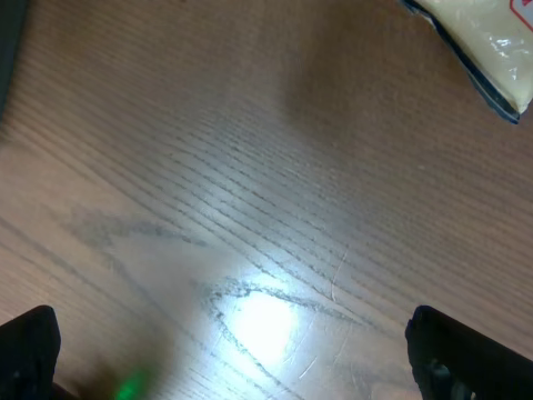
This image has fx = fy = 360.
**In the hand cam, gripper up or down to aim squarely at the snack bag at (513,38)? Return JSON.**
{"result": "up"}

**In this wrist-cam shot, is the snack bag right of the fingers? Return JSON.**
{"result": true}

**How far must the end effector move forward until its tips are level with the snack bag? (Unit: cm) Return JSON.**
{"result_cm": 7.2}

